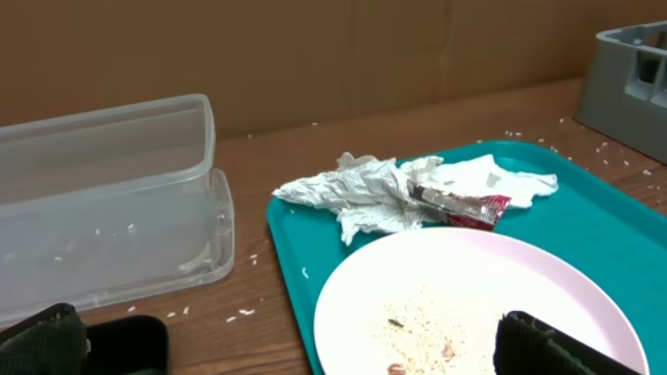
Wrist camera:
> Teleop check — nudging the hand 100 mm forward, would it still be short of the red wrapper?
yes
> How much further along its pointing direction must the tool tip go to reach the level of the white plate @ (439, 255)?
Approx. 199 mm.
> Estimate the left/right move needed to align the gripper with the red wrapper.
My estimate is 144 mm right.
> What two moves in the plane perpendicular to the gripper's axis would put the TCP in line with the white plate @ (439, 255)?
Move 113 mm right and 128 mm down.
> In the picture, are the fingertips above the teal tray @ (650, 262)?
No.
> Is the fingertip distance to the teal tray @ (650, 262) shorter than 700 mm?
yes
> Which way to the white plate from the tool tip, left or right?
Right.
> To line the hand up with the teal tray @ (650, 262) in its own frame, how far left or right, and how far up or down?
It's 269 mm right and 127 mm down in the gripper's frame.
